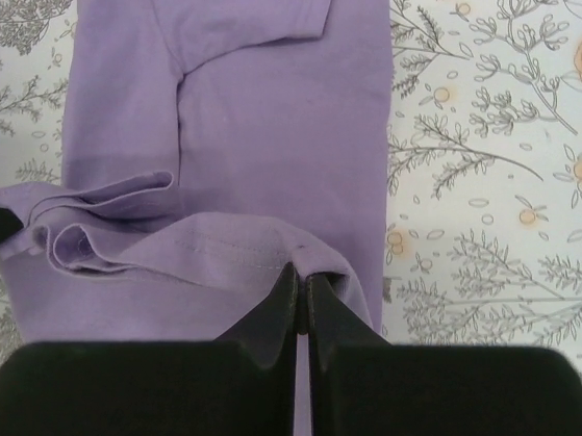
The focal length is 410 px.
Question: Tell me the distance between pixel (x=387, y=114) and pixel (x=30, y=14).
1. 5.2 inches 2. 22.8 inches 3. 10.9 inches 4. 47.6 inches
Answer: 3

Question: Give me the range from the camera to pixel (x=17, y=163).
1. 18.9 inches 2. 7.9 inches 3. 5.1 inches 4. 12.2 inches
Answer: 4

Question: What is the direct line distance between pixel (x=391, y=6) and pixel (x=20, y=203)?
1. 13.5 inches 2. 6.8 inches 3. 9.6 inches 4. 4.8 inches
Answer: 3

Question: What margin of depth does pixel (x=244, y=172) have over pixel (x=20, y=203)?
1. 1.1 inches 2. 1.9 inches
Answer: 2

Question: Which is the closer of the two, pixel (x=387, y=114) or pixel (x=60, y=117)?
1. pixel (x=387, y=114) 2. pixel (x=60, y=117)
Answer: 1

Question: Pixel (x=244, y=172) is how far from pixel (x=60, y=117)?
1. 1.8 inches 2. 10.7 inches 3. 5.9 inches 4. 3.3 inches
Answer: 3

Question: How much distance separates the camera from pixel (x=30, y=14)?
1. 12.3 inches 2. 8.2 inches
Answer: 1

Question: What's the distance to pixel (x=391, y=6) from the camera position?
1. 4.9 inches 2. 10.1 inches 3. 20.7 inches 4. 42.7 inches
Answer: 2

